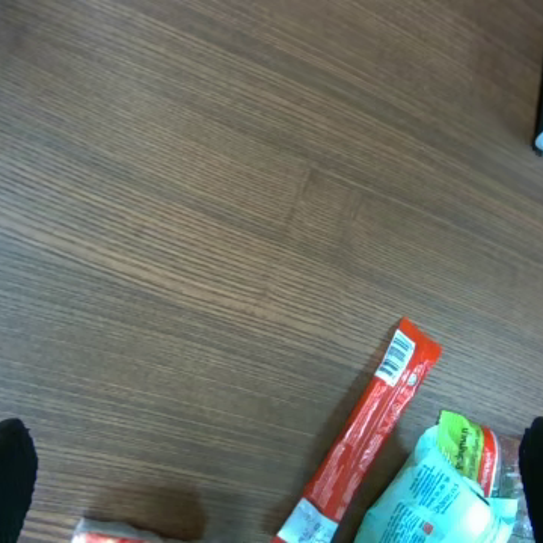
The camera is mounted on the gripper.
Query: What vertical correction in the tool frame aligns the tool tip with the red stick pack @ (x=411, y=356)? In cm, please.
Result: Down by 11.0 cm.
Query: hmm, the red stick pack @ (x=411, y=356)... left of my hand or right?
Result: Right.
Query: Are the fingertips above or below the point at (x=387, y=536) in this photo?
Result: Above.
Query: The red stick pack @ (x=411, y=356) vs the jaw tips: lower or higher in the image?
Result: Higher.
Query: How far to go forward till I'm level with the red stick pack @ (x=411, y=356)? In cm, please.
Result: 18.2 cm.
